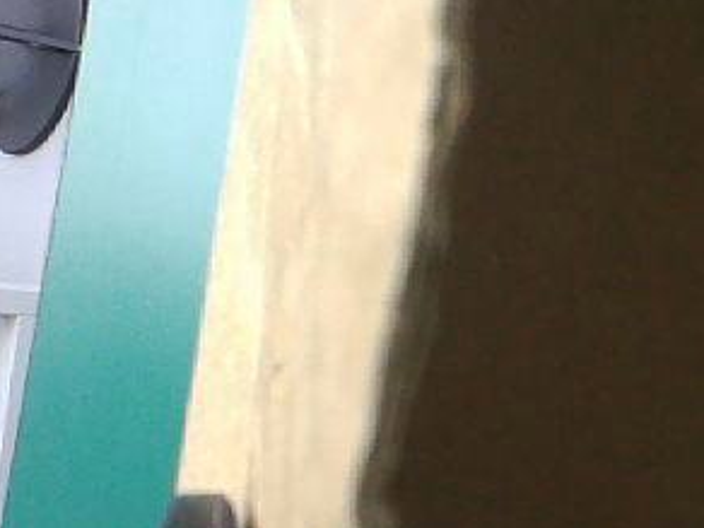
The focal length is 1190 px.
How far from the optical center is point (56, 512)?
1.775ft

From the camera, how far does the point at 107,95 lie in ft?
1.772

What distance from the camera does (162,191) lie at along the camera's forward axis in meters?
0.495

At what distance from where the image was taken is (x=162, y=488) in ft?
1.553

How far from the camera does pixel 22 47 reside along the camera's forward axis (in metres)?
2.617

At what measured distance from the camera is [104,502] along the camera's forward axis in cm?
50.7

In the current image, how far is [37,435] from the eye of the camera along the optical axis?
22.16 inches

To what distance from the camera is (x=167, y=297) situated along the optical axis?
1.593 feet
